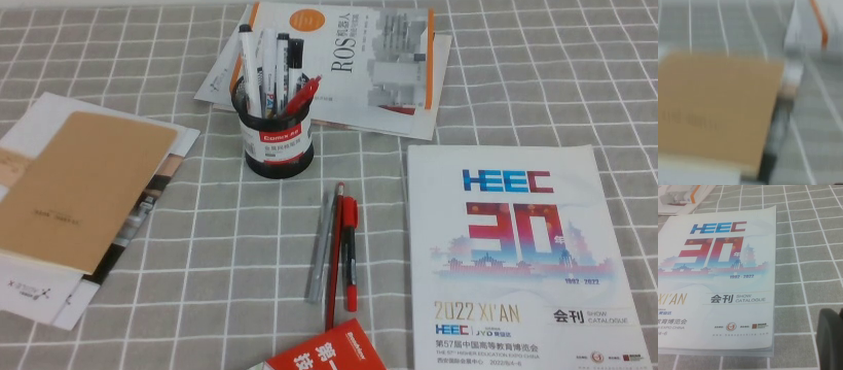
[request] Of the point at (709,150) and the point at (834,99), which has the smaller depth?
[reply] The point at (709,150)
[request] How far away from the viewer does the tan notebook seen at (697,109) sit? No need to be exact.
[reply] Roughly 40 cm
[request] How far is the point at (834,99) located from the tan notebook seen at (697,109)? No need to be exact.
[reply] Roughly 15 cm
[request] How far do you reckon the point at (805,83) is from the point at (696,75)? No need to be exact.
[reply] Roughly 12 cm
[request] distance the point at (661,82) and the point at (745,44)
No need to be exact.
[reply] Roughly 17 cm
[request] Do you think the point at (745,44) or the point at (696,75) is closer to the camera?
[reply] The point at (696,75)
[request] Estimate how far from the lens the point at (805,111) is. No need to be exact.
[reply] Roughly 44 cm
